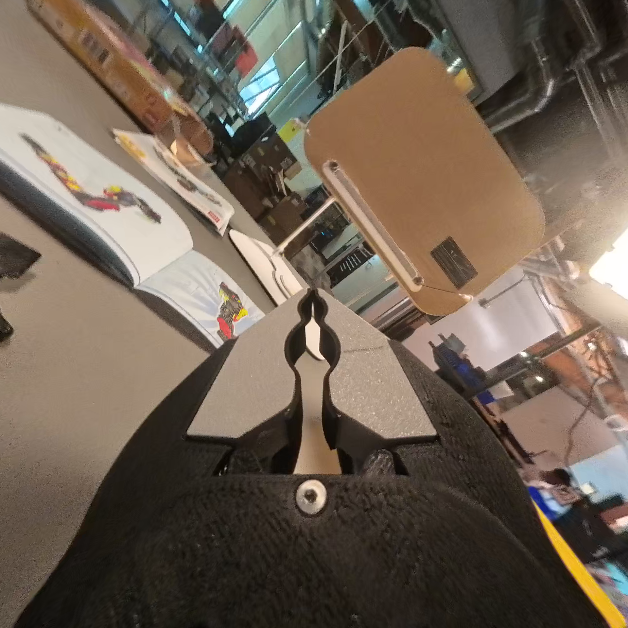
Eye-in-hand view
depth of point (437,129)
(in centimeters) 37.3 cm
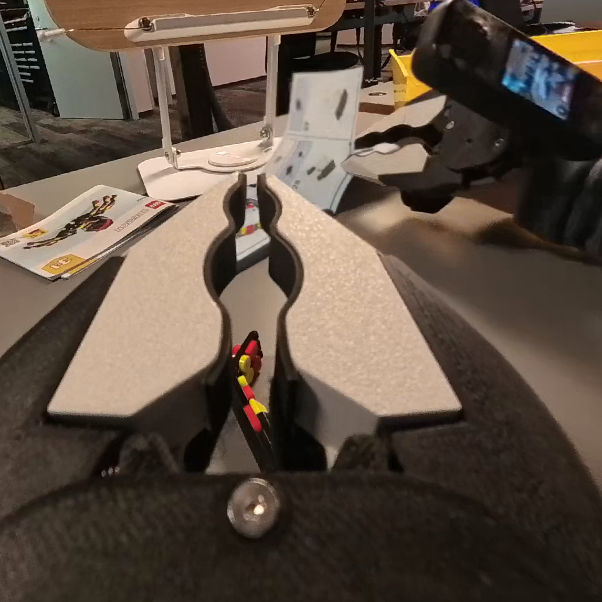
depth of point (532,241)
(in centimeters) 32.9 cm
